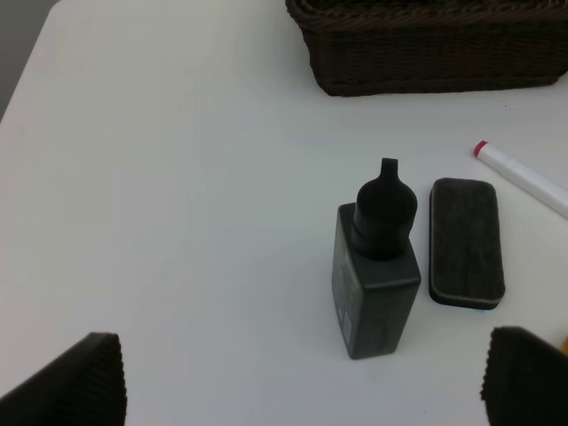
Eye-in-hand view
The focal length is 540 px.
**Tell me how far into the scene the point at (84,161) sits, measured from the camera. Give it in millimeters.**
The camera is 494 millimeters from the point at (84,161).

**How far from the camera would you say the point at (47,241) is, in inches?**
About 17.5 inches from the camera.

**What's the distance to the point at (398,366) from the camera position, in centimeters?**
About 37.5 centimeters from the camera.

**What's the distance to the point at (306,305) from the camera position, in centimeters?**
Looks like 40.5 centimeters.

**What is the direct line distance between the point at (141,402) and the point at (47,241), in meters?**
I'd say 0.162 meters.

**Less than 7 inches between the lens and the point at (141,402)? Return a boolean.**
false

